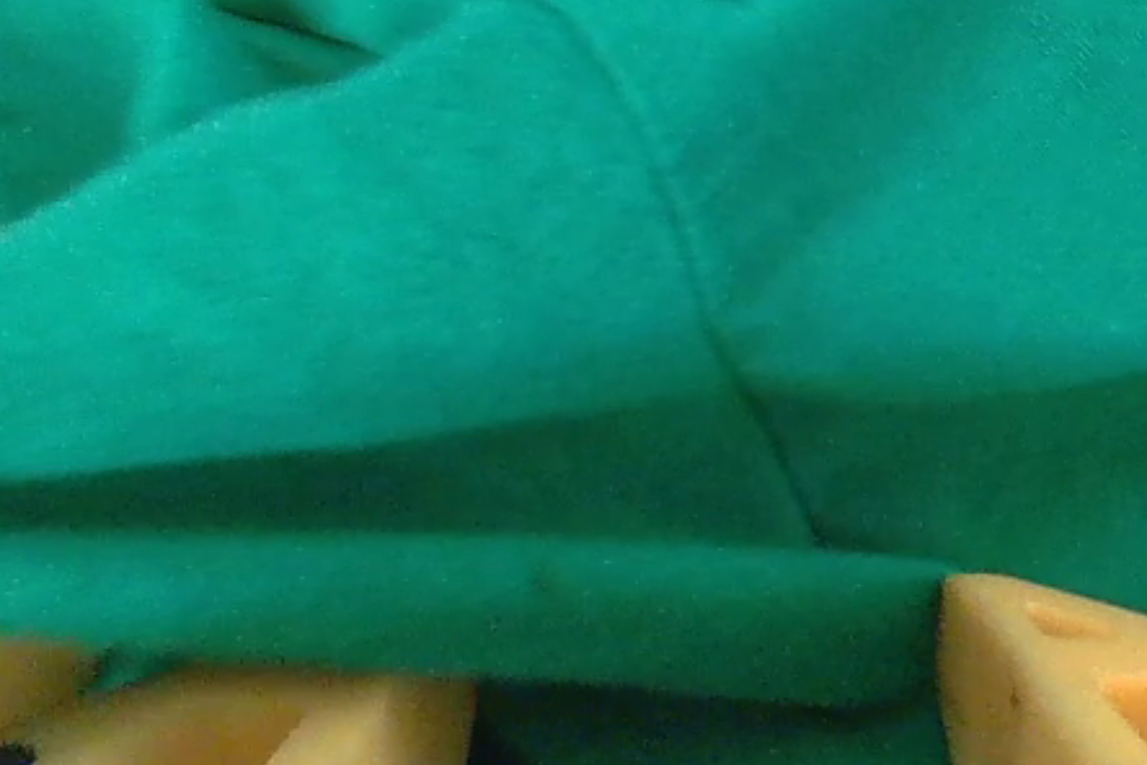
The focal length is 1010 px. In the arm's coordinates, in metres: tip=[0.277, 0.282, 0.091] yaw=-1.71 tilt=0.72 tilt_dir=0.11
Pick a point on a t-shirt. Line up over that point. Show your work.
T-shirt: pixel (639, 606)
Where the gripper would land: (707, 626)
Gap right in the picture: about -0.003 m
Gap up in the picture: about 0.004 m
Picture right, in the arm's axes = (cos(yaw), sin(yaw)) = (cos(-1.71), sin(-1.71)) = (-0.139, -0.990)
Picture up, in the arm's axes = (-sin(yaw), cos(yaw)) = (0.990, -0.139)
Move = gap right * picture right + gap up * picture up = -0.003 * (-0.139, -0.990) + 0.004 * (0.990, -0.139) = (0.004, 0.002) m
Goal = tip + move = (0.277, 0.282) + (0.004, 0.002) = (0.281, 0.284) m
Distance to move = sqrt(0.004^2 + 0.002^2) = 0.004 m
Lined up to begin with (within 0.02 m)? 0.004 < 0.02, so yes
